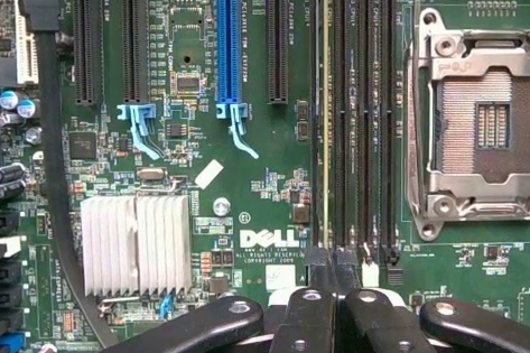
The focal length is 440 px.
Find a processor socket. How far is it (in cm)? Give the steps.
Pixel: (498, 89)
Edges: (490, 31), (492, 220)
Apparent span = √((492 - 490)² + (220 - 31)²) = 189 px
True span ≈ 8.4 cm
Depth = focal length · true span / apparent span = 440 · 8.4 / 189 = 19.6 cm
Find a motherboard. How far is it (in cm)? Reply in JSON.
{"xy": [316, 52], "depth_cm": 19.4}
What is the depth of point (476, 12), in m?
0.20
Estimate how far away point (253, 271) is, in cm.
20.0
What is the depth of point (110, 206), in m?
0.19
